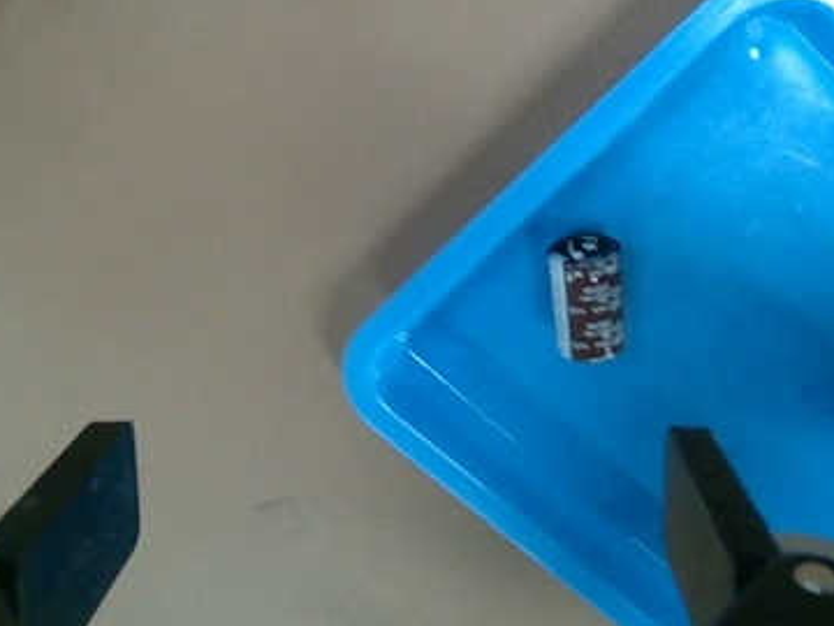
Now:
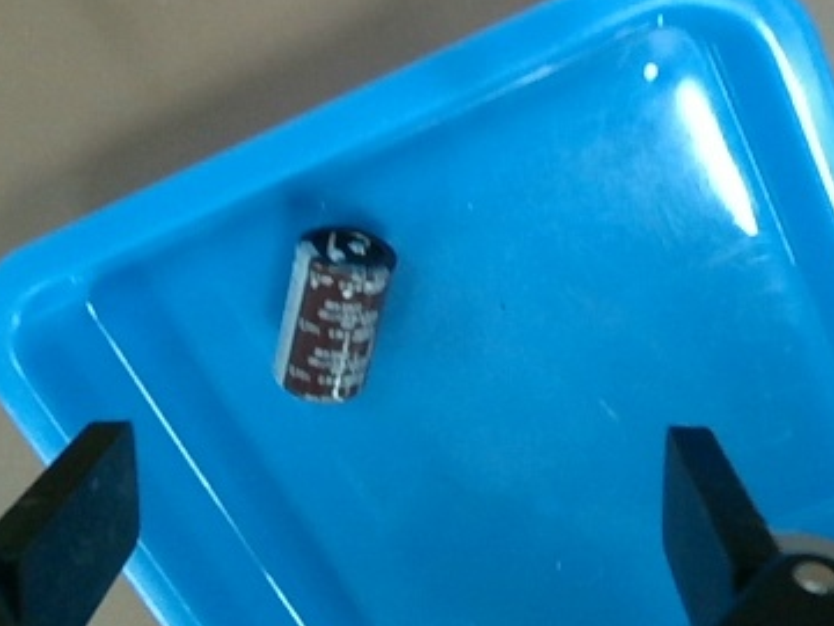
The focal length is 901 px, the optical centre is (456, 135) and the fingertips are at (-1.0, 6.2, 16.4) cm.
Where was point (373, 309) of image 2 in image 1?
[617, 283]
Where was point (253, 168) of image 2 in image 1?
[506, 216]
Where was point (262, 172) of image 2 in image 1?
[507, 220]
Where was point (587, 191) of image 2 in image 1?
[736, 150]
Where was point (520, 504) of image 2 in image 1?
[771, 394]
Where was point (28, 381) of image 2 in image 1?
[394, 413]
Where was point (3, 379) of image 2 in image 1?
[377, 417]
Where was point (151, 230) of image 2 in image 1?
[449, 282]
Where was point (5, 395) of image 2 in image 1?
[382, 429]
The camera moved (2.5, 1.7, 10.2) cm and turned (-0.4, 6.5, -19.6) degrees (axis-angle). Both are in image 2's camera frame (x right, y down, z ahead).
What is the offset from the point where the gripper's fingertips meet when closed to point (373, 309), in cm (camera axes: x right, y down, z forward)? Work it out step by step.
Same point in image 1: (617, 283)
Lens distortion: small
Without the rotation = (617, 283) rotated by (0.4, -6.5, 19.6) degrees = (458, 303)
Parallax in x = 458 - 373 = 85 px
Pixels from centre = 458 - 456 = 2 px
Depth = (focal length * move right - pixels from centre * move ahead) / parallax = (901 * 2.5 - 2 * 10.2) / 85 = (2252.5 - 20.4) / 85 = 2232.1 / 85 = 26.3 cm
Right of the camera = (x - centre x) * depth / focal length = (373 - 456) * 26.3 / 901 = -2.4 cm
Down from the camera = (y - centre y) * depth / focal length = (309 - 135) * 26.3 / 901 = 5.1 cm
From the fingertips = (right, down, depth) - fingertips = (-2.4, 5.1, 26.3) - (-1.0, 6.2, 16.4) = (-1.4, -1.1, 9.9) cm
Would the fingertips close on that exact spot? no
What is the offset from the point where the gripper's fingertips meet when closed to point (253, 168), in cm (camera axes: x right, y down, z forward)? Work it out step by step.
Same point in image 1: (506, 216)
Lens distortion: small
Without the rotation = (506, 216) rotated by (0.4, -6.5, 19.6) degrees = (377, 205)
Parallax in x = 377 - 253 = 124 px
Pixels from centre = 377 - 456 = -79 px
Depth = (focal length * move right - pixels from centre * move ahead) / parallax = (901 * 2.5 - (-79) * 10.2) / 124 = (2252.5 - (-805.8)) / 124 = 3058.3 / 124 = 24.7 cm
Right of the camera = (x - centre x) * depth / focal length = (253 - 456) * 24.7 / 901 = -5.6 cm
Down from the camera = (y - centre y) * depth / focal length = (168 - 135) * 24.7 / 901 = 0.9 cm
From the fingertips = (right, down, depth) - fingertips = (-5.6, 0.9, 24.7) - (-1.0, 6.2, 16.4) = (-4.6, -5.3, 8.3) cm
Would the fingertips close on that exact spot? no
